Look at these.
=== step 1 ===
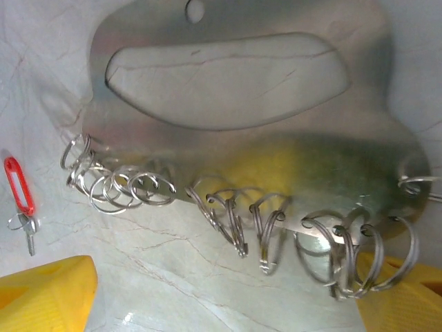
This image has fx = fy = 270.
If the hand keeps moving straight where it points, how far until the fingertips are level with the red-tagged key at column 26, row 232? 12.2 cm
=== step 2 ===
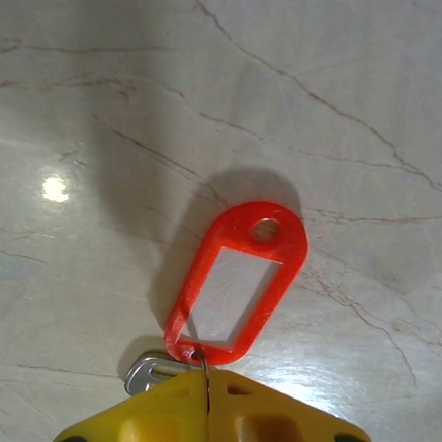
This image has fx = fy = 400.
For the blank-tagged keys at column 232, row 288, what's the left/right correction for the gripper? right by 0.5 cm
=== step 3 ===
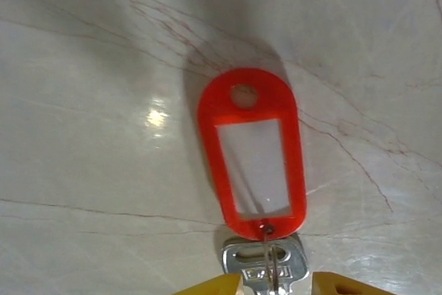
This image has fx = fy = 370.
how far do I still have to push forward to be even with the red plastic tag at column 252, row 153 1.2 cm
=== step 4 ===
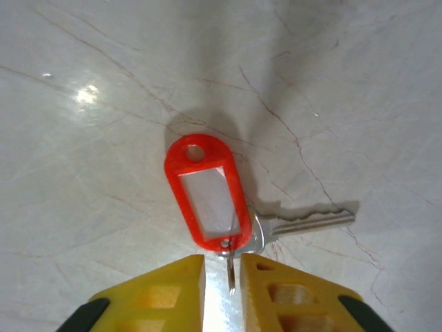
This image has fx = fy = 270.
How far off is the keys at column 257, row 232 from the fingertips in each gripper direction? right by 1.3 cm; up by 0.5 cm; forward by 1.4 cm
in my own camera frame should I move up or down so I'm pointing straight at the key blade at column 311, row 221 up
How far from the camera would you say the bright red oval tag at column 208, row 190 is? 9.2 cm
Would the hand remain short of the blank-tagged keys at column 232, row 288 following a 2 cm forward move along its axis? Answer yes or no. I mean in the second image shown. no
